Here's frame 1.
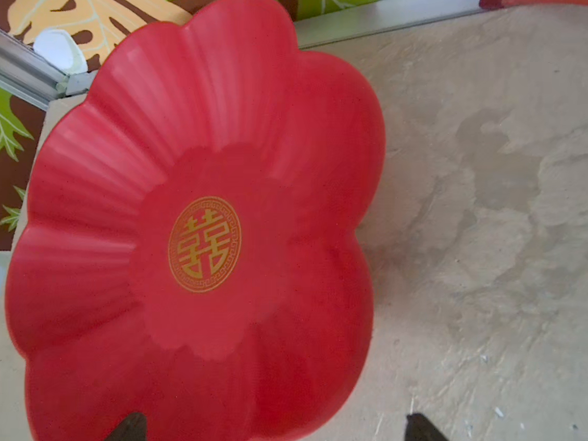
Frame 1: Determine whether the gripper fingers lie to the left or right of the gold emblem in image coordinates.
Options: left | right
right
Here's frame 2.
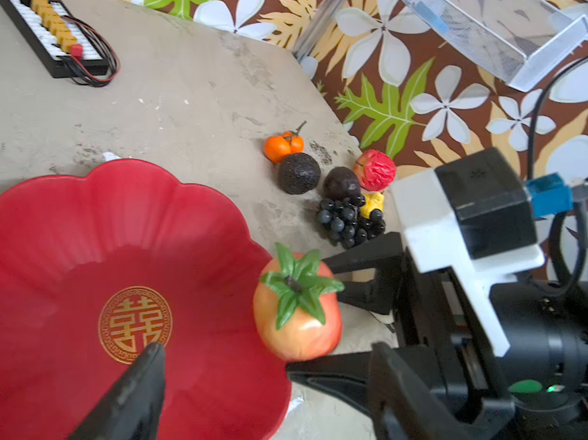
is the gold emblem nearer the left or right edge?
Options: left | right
left
